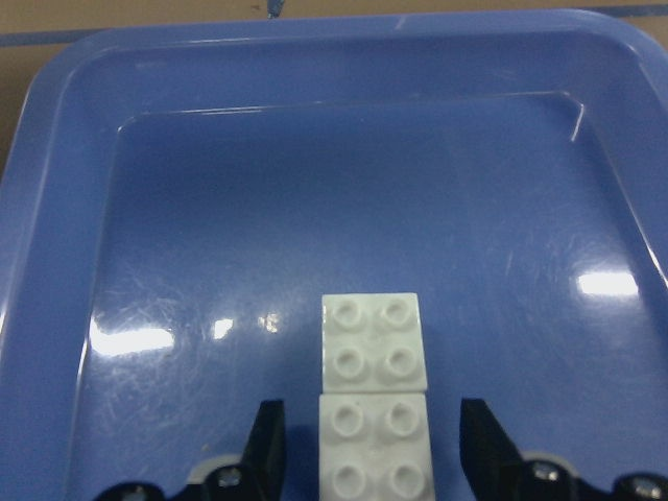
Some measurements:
From the lens, the spot at pixel 443,303 is about 184 millimetres away.
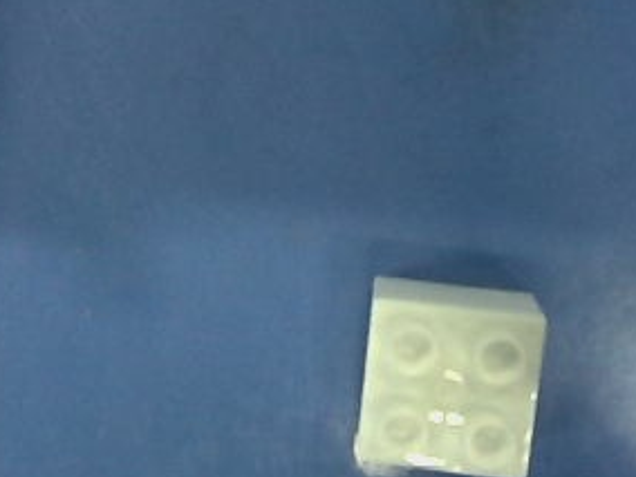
From the lens, the spot at pixel 128,236 is about 222 millimetres away.
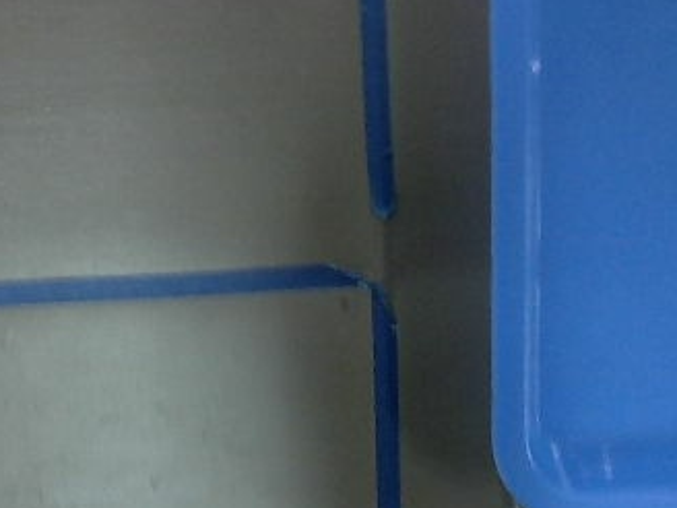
From the lens, the spot at pixel 240,502 is about 410 millimetres away.
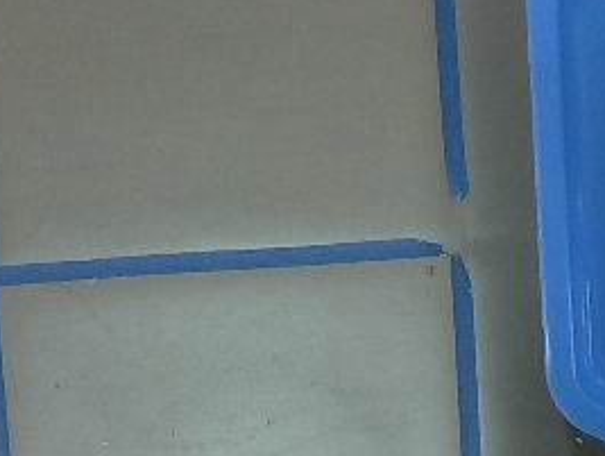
From the lens, the spot at pixel 275,398 is about 535 millimetres away.
